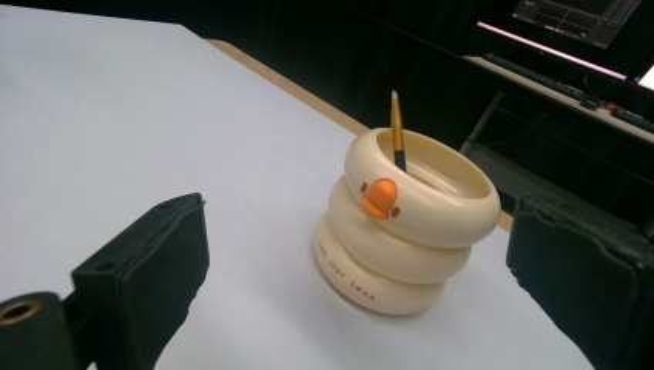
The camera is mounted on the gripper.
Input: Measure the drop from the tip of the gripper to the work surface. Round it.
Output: Approximately 12 centimetres.
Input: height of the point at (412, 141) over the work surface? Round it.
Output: Approximately 9 centimetres.
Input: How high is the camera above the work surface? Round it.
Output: Approximately 18 centimetres.
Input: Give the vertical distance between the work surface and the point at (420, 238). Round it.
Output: Approximately 7 centimetres.
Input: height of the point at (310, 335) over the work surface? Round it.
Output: Approximately 0 centimetres.
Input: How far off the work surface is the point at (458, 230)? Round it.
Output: Approximately 9 centimetres.
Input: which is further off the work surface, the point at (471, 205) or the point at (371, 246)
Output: The point at (471, 205).
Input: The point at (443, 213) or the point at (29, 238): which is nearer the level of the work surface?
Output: The point at (29, 238).
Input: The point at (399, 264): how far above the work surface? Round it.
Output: Approximately 5 centimetres.
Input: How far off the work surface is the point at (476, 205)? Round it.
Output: Approximately 10 centimetres.
